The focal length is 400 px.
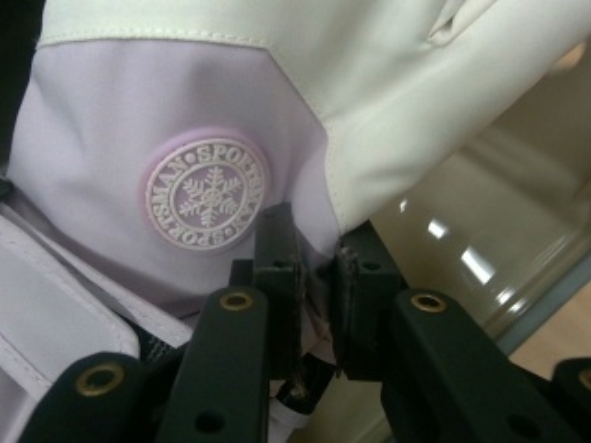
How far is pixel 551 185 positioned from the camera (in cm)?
21.1

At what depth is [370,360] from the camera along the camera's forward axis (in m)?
0.081

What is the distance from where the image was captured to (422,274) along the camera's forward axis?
0.677 ft

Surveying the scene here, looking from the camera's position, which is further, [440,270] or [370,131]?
[440,270]

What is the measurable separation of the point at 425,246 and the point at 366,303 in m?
0.145

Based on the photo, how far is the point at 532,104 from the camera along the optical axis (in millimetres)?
232

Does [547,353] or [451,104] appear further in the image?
[547,353]

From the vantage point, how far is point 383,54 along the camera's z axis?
0.262 ft

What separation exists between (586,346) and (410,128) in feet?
0.518

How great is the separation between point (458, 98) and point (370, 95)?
1.7 cm

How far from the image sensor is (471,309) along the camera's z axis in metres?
0.194

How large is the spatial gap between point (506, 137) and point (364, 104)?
17.7cm

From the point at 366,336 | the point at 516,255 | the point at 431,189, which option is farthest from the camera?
the point at 431,189

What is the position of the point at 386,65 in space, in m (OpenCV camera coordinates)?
(0.018, -0.031, 0.080)

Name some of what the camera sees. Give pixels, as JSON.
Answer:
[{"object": "round snowflake badge", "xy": [207, 192]}]

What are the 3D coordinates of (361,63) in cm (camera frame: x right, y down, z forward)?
(1.3, -3.1, 8.0)

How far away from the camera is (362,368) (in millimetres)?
82

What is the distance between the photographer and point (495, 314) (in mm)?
191
